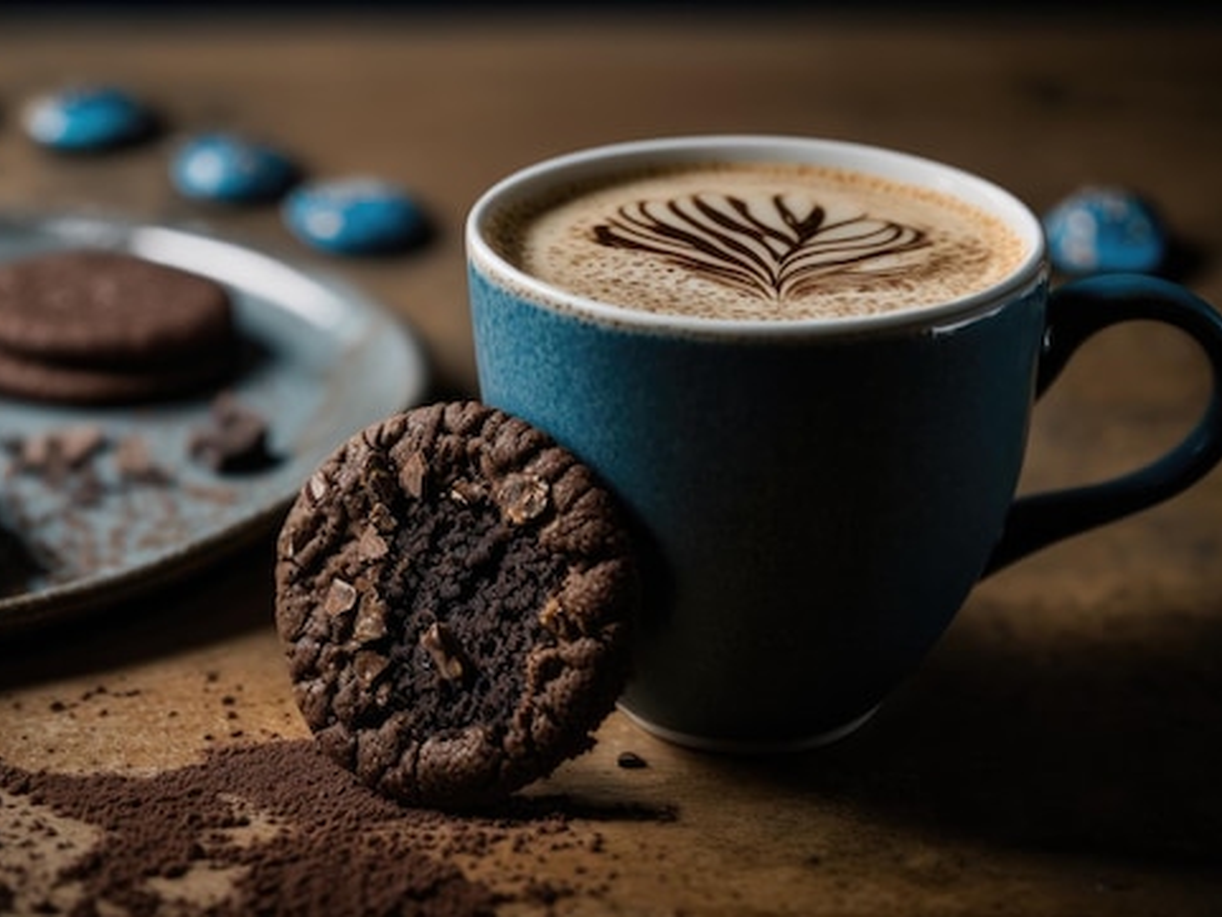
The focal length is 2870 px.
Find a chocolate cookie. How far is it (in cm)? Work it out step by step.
Location: (456, 603)
Edge pixels: (450, 405), (456, 801)
Apparent size = sqrt((456 - 450)^2 + (801 - 405)^2) = 396 px
Real size ≈ 5.9 cm
Distance = focal length * real size / apparent size = 2870 * 5.9 / 396 = 42.8 cm
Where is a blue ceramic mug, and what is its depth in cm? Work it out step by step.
Location: (816, 450)
Edge pixels: (481, 389), (1213, 466)
Apparent size = sqrt((1213 - 481)^2 + (466 - 389)^2) = 736 px
Real size ≈ 10.8 cm
Distance = focal length * real size / apparent size = 2870 * 10.8 / 736 = 42.1 cm
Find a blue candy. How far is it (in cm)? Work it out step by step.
Location: (354, 217)
Edge pixels: (283, 209), (425, 222)
Apparent size = sqrt((425 - 283)^2 + (222 - 209)^2) = 143 px
Real size ≈ 3.3 cm
Distance = focal length * real size / apparent size = 2870 * 3.3 / 143 = 66.2 cm
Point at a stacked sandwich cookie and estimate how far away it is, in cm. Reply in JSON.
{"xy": [92, 328], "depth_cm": 57.2}
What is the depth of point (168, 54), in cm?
83.2
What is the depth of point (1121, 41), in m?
0.84
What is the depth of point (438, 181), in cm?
71.5
